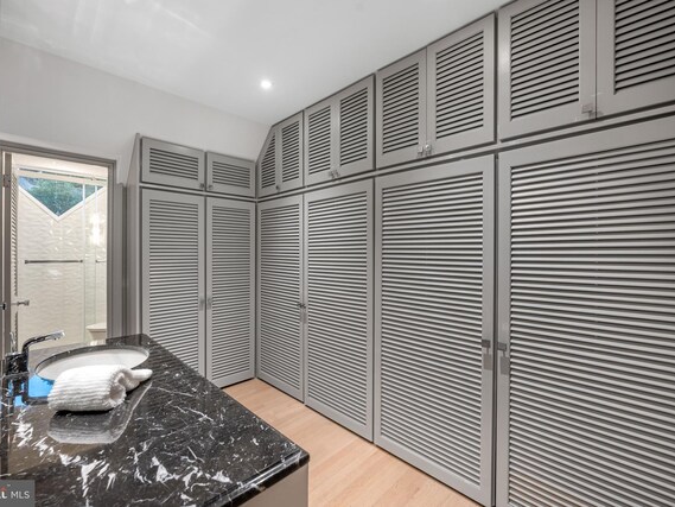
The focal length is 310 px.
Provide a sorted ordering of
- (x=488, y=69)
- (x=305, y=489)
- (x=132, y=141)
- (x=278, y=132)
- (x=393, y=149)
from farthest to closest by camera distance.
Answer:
(x=278, y=132), (x=132, y=141), (x=393, y=149), (x=488, y=69), (x=305, y=489)

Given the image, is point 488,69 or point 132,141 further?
point 132,141

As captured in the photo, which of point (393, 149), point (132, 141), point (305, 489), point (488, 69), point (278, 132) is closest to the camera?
point (305, 489)

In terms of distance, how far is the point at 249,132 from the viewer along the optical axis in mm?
2842

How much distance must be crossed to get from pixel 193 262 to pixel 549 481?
2669mm

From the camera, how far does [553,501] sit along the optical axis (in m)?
1.36

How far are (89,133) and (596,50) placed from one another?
2905 millimetres

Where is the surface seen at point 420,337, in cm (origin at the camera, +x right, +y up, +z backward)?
(49, -50, -183)

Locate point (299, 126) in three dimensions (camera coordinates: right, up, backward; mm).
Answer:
(-326, 1075, -2599)

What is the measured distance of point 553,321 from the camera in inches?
54.2

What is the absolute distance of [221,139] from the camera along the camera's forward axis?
271cm

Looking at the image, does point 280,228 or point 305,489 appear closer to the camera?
point 305,489

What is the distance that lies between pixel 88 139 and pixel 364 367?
251cm

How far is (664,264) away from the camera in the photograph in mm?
1156

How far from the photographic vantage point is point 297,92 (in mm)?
2317

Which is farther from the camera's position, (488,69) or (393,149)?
(393,149)

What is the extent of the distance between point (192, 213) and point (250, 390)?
5.51ft

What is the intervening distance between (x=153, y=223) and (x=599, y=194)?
9.04 feet

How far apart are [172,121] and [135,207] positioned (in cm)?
73

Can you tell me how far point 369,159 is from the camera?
2067 mm

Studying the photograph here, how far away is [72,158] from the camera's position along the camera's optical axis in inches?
85.9

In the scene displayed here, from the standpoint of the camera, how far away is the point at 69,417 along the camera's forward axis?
2.90 ft

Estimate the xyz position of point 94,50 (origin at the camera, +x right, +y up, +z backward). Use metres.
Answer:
(-1.48, 1.24, -1.85)
